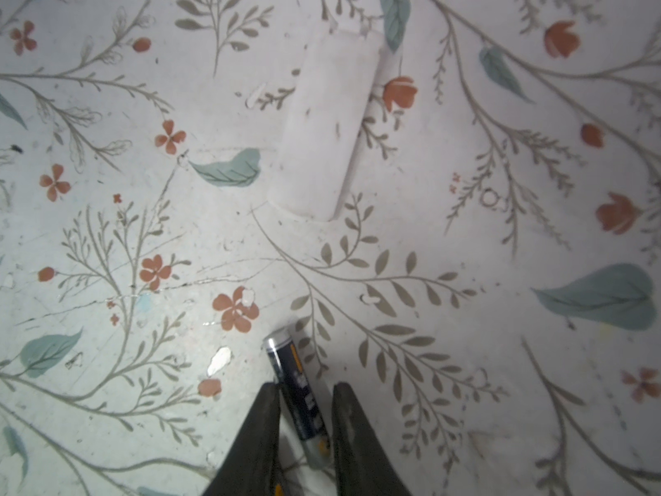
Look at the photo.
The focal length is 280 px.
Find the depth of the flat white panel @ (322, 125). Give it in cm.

9.3 centimetres from the camera.

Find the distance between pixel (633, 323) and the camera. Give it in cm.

9.6 centimetres, roughly.

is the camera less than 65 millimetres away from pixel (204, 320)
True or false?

false

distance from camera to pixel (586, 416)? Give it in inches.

Pixel (586, 416) sits about 3.8 inches away.

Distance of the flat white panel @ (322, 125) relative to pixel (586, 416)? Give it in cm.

roughly 12.1 centimetres

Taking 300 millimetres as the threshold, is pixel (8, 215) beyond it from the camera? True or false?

false

